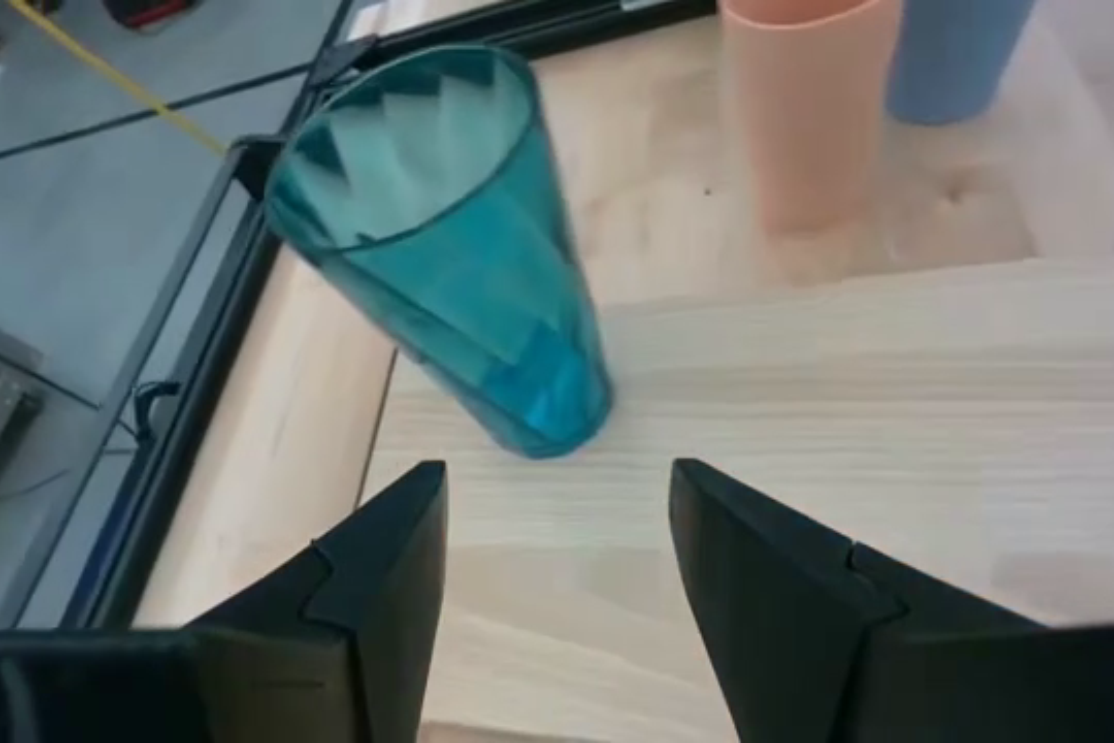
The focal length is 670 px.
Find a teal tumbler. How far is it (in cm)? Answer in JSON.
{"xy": [415, 199], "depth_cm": 24.8}
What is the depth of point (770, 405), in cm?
27.9
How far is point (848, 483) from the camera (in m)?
0.251
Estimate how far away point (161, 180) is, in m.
2.555
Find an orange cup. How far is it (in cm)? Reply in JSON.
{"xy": [809, 48], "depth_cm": 28.1}
